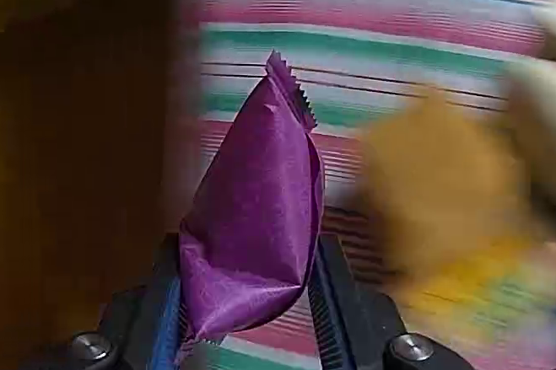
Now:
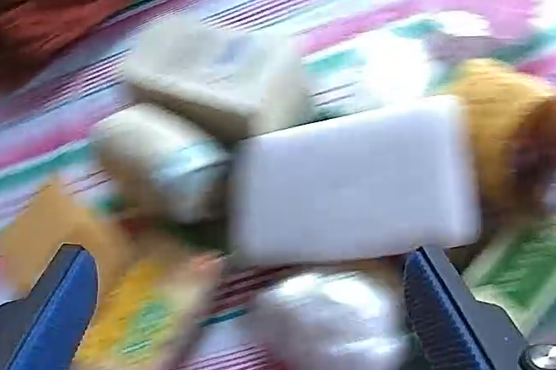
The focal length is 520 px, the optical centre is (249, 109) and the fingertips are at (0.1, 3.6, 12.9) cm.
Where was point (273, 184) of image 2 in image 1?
out of view
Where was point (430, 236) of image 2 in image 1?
out of view
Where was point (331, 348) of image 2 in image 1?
out of view
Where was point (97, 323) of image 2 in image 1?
[457, 278]
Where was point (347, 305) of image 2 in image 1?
out of view
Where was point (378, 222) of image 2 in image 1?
out of view
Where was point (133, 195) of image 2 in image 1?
[532, 155]
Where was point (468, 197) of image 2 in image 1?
out of view
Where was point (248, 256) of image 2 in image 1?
out of view
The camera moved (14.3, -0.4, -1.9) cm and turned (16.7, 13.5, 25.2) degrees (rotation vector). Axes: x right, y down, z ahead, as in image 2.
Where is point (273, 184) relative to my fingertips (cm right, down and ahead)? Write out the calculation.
In image 1: out of view, so can't triangulate
Estimated depth ≈ 21.8 cm
Right of the camera = (x - centre x) × depth / focal length = (273 - 249) × 21.8 / 520 = 1.0 cm
Down from the camera = (y - centre y) × depth / focal length = (184 - 109) × 21.8 / 520 = 3.1 cm
Offset = (right, down, depth) - fingertips = (1.0, 3.1, 21.8) - (0.1, 3.6, 12.9) = (0.9, -0.5, 8.9) cm
Would closing now pinch that exact spot? no
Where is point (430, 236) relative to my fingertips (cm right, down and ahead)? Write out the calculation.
In image 1: out of view, so can't triangulate
Estimated depth ≈ 17.5 cm
Right of the camera ≈ 6.5 cm
Down from the camera ≈ 4.6 cm
Offset = (right, down, depth) - fingertips = (6.5, 4.6, 17.5) - (0.1, 3.6, 12.9) = (6.4, 1.0, 4.6) cm
Would closing now pinch that exact spot? no
